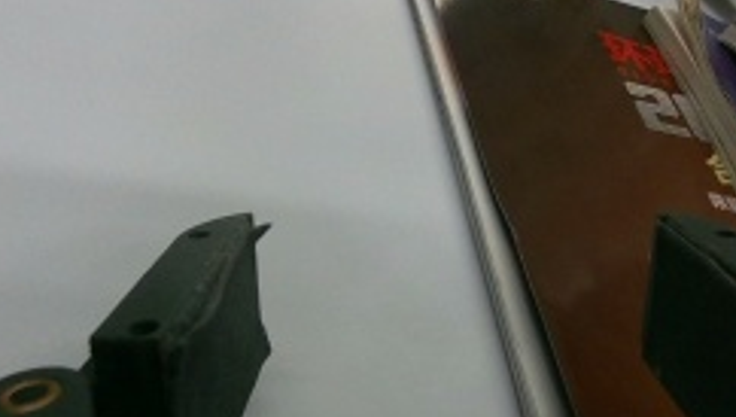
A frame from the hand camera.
### Q: distance between the point at (53, 381) and the point at (701, 311), in cm? Just the number.
7.5

### Q: distance between the point at (333, 403) and the point at (214, 394), in cm? Just the number.
4.4

### Q: distance between the point at (469, 330) and the point at (284, 293), in cm? Just the number.
3.9

### Tell me how far into the scene the point at (701, 311) sits, measured from the camera. I need it in cm. Just the number.
8.2

### Taking the point at (333, 403) as the closer one, how much farther is the point at (22, 47), in cm? Just the number.
2.9

### The point at (214, 394) is how far from the camera, in cm? Just the number.
7.5

